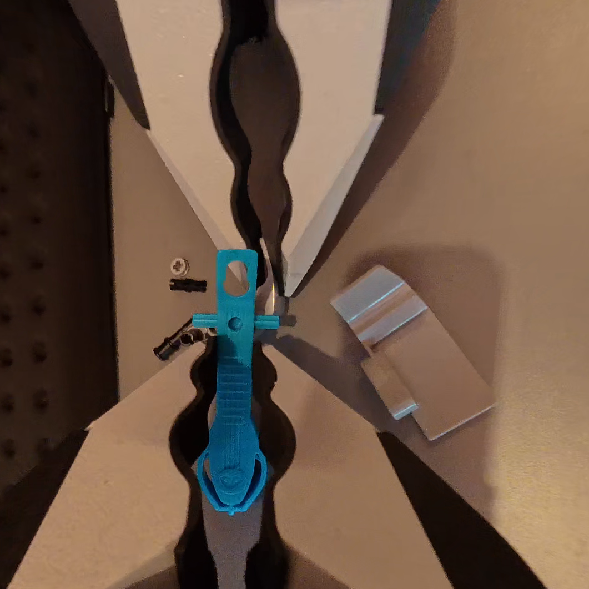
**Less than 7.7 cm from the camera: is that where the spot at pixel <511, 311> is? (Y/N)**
N

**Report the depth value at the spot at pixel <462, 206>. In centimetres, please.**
Around 16.5 cm.

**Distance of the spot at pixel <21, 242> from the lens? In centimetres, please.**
It's about 20.7 cm away.

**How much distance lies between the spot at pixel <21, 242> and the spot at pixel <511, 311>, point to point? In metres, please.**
It comes to 0.207 m.

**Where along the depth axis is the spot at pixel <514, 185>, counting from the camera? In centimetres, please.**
The spot at pixel <514, 185> sits about 16.2 cm away.

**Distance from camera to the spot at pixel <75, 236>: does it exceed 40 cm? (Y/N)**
N

